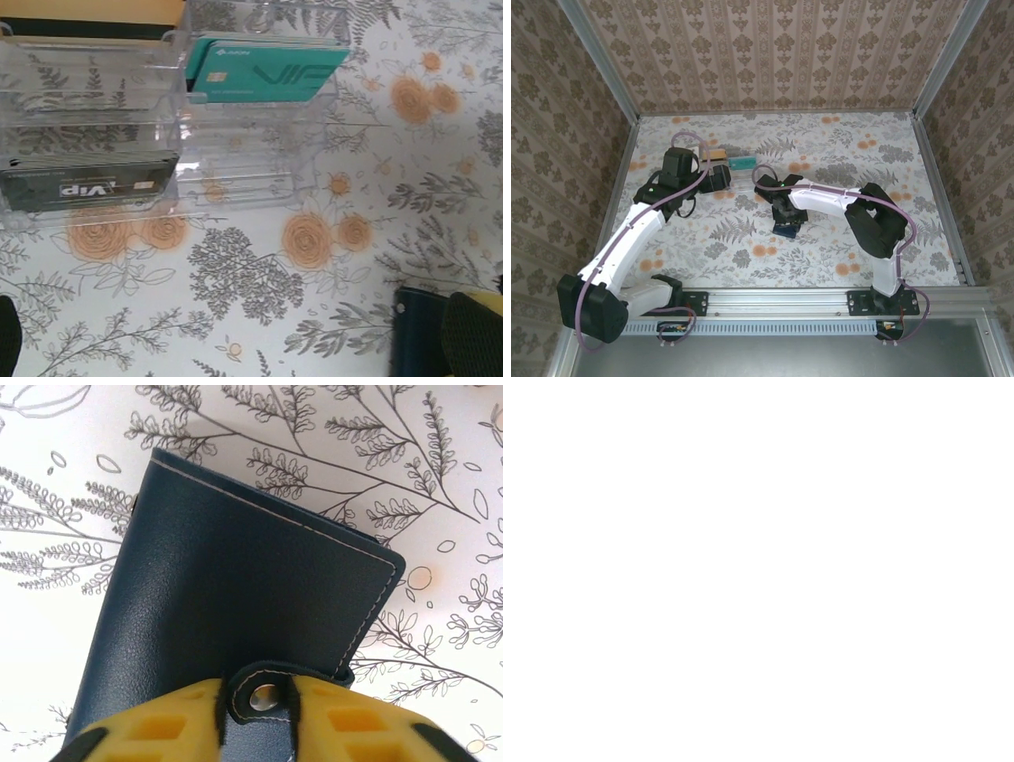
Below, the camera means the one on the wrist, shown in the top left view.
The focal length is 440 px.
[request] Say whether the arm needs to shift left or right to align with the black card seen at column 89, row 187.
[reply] I'd say left.
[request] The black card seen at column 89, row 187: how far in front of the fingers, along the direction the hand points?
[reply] Roughly 0.146 m ahead of the tips.
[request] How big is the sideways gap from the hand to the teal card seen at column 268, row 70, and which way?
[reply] Roughly 0.025 m right.
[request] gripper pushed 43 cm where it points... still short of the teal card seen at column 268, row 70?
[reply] Nope
